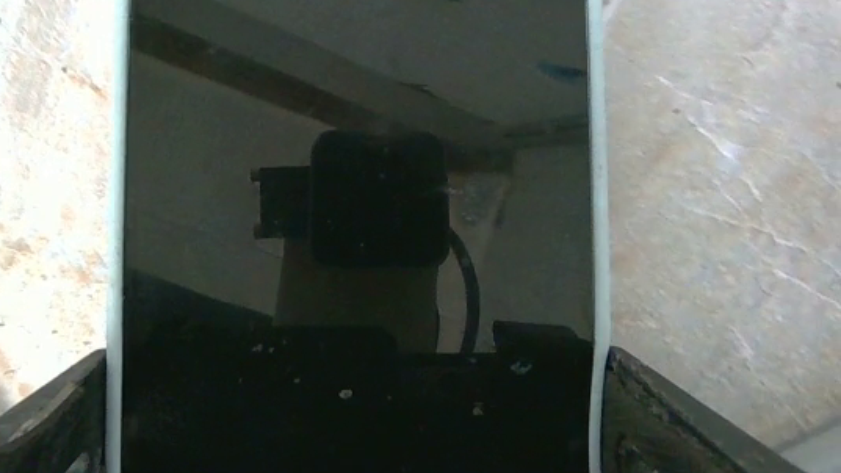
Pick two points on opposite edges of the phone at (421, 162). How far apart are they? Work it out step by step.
Real size ≈ 7.0 cm
Edge pixels: (122, 162), (603, 162)
Size in the image = 603 - 122 = 481 px
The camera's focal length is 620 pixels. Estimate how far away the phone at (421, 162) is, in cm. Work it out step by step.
Depth = focal length · real size / size in the image = 620 · 7.0 / 481 = 9.0 cm
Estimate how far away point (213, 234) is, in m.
0.088
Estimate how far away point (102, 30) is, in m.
0.129
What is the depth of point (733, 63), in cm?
10.0
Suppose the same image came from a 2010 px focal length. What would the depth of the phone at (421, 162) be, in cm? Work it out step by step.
Depth = focal length · real size / size in the image = 2010 · 7.0 / 481 = 29.3 cm
